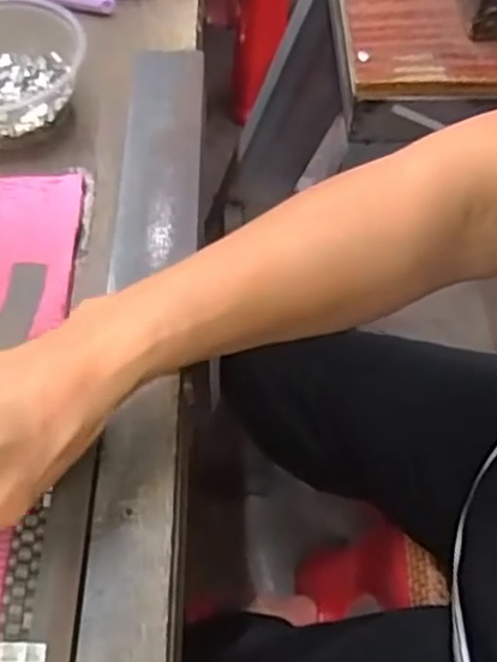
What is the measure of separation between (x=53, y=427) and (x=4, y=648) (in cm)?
9.3

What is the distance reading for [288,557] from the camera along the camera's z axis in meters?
1.029

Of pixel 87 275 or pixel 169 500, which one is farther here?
pixel 87 275

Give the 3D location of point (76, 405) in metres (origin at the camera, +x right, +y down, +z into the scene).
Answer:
(-0.068, 0.029, 0.294)

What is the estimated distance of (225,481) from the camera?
1078 mm

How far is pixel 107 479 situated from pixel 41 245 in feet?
0.464

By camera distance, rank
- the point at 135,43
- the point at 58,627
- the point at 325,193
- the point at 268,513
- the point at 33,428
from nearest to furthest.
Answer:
the point at 33,428 < the point at 58,627 < the point at 325,193 < the point at 135,43 < the point at 268,513

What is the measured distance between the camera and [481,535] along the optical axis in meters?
0.457

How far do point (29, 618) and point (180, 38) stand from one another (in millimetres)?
393

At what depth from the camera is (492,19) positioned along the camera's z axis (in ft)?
1.830

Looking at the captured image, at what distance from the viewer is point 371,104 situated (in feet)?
1.871

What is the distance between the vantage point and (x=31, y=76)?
0.480 meters

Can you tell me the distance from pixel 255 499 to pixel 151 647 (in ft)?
2.477

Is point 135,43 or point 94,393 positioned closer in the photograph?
point 94,393

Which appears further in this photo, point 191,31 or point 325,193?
point 191,31

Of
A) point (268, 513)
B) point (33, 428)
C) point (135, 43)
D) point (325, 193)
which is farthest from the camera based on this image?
point (268, 513)

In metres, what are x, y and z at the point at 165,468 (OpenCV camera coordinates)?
(-0.041, 0.067, 0.368)

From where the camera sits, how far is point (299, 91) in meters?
0.931

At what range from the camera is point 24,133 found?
1.473 feet

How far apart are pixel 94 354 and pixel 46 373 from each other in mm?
21

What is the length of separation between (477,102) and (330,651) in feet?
1.386

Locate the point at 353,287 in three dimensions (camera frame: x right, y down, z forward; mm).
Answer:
(49, -21, 349)

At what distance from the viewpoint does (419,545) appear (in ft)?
1.939
